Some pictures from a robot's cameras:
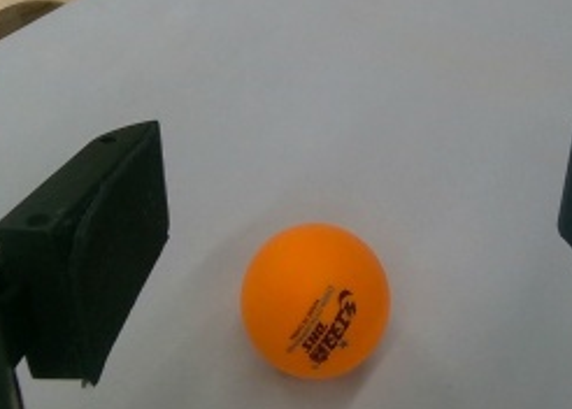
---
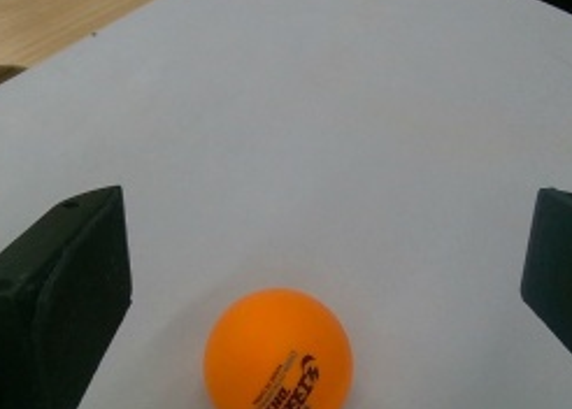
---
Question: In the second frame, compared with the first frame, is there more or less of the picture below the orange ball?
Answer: Less

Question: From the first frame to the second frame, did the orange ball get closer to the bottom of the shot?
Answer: Yes

